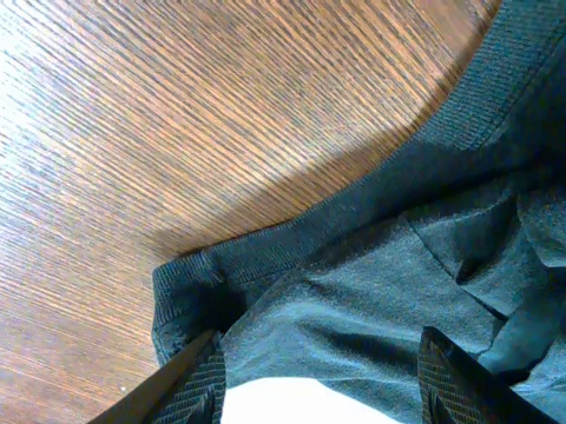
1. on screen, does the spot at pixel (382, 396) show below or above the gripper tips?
below
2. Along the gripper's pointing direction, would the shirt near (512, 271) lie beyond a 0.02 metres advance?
yes
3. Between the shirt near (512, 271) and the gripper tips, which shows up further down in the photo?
the gripper tips
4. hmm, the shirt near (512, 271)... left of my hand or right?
right
